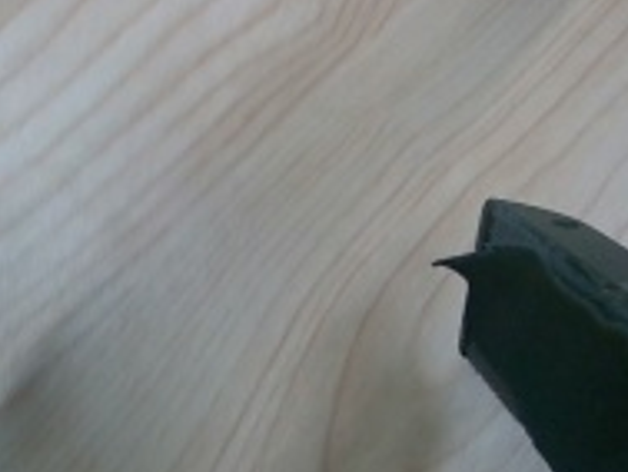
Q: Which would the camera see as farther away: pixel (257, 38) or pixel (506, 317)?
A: pixel (257, 38)
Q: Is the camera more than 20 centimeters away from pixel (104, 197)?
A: no
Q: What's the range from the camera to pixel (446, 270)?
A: 12.5 centimeters
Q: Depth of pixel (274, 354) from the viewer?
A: 11.5 centimeters
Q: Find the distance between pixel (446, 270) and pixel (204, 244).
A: 4.0 centimeters
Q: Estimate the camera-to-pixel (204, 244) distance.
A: 12.0 centimeters
